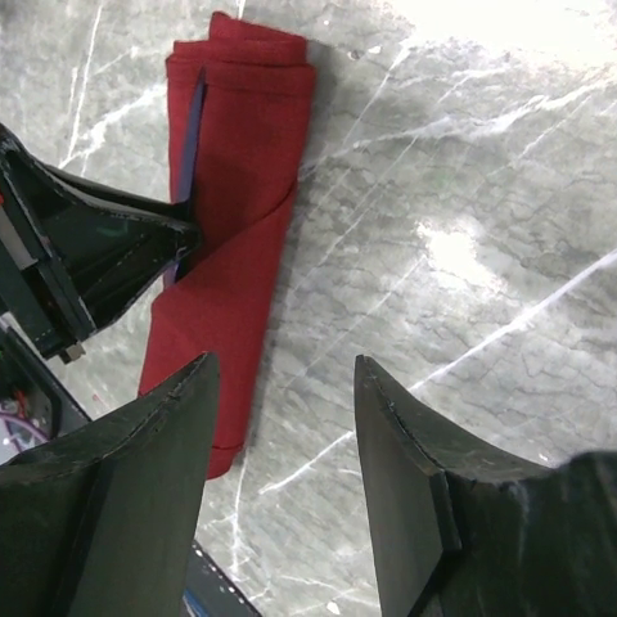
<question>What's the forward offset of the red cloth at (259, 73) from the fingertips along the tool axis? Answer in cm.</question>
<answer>13.2 centimetres more.</answer>
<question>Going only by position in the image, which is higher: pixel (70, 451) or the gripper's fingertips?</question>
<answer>The gripper's fingertips are higher in the image.</answer>
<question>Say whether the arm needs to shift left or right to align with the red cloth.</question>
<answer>Should be left.</answer>
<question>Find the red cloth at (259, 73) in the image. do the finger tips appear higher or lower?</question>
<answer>In the image, the finger tips appear lower than the red cloth at (259, 73).</answer>
